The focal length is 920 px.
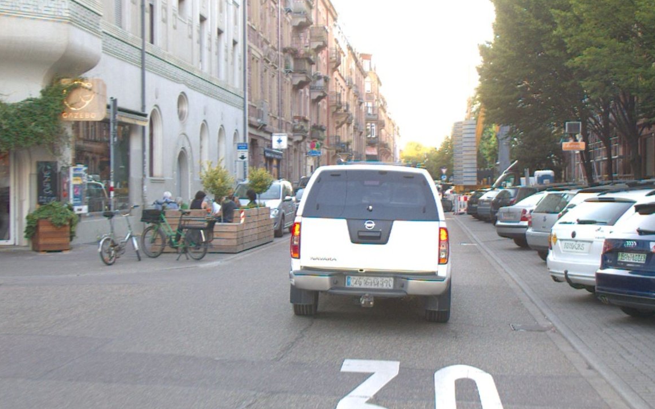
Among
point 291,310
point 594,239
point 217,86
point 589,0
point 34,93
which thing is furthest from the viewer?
point 217,86

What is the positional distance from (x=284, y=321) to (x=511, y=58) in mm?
27685

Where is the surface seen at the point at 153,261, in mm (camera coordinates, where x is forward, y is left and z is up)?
(17571, 3320, -1044)

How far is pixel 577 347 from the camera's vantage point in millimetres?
9283

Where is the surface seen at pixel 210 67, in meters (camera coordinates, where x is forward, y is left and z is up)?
(35.39, 4.53, 5.05)

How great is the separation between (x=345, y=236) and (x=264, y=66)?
3841 centimetres

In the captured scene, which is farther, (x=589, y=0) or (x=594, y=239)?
(x=589, y=0)

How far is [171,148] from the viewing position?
29.7m

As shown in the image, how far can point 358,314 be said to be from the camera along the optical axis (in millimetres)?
10946

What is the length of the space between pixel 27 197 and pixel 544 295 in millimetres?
12013

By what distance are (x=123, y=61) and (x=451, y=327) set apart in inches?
672

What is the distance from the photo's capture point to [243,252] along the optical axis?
20.2 meters

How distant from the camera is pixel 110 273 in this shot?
50.9 feet

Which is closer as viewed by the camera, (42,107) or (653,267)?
(653,267)

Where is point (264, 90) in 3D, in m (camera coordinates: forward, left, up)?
(47.96, 3.31, 5.67)

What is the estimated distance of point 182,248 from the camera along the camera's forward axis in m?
18.7

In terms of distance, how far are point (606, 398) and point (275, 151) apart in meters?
43.1

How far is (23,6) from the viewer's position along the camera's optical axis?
60.9 feet

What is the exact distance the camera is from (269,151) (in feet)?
157

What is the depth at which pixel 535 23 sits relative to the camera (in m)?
34.2

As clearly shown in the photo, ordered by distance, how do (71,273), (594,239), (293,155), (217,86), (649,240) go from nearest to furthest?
1. (649,240)
2. (594,239)
3. (71,273)
4. (217,86)
5. (293,155)

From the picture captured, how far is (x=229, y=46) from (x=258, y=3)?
23.3ft

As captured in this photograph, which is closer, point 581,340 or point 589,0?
point 581,340
